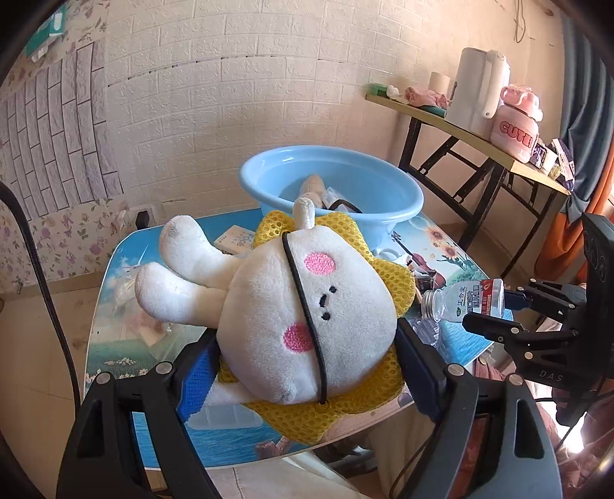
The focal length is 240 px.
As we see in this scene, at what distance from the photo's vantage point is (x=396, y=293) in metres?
0.11

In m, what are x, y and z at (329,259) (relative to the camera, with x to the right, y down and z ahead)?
(0.008, 0.001, 0.093)

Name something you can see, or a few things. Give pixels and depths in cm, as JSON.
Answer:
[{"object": "white plush rabbit", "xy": [307, 307], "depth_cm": 8.2}, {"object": "table", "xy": [115, 346], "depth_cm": 18.2}]

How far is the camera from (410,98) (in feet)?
1.82

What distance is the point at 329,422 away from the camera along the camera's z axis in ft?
0.27

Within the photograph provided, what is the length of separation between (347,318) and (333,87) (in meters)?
0.80

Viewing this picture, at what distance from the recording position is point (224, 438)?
14.2 cm

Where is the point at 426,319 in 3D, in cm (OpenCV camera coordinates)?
(14.0, 7.5, 25.0)

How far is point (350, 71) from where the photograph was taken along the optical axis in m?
0.60

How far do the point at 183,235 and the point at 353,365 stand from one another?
0.09 metres

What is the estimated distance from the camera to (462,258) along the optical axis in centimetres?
34.8

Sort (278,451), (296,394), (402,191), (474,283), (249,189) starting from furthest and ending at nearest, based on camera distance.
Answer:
1. (402,191)
2. (249,189)
3. (474,283)
4. (278,451)
5. (296,394)

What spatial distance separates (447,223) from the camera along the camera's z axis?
4.374 feet

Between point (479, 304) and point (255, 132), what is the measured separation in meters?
0.74

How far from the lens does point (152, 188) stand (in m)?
0.67

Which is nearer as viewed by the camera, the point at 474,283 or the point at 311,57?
the point at 474,283

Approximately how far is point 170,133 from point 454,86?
79.5 centimetres

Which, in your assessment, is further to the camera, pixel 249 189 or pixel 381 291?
pixel 249 189
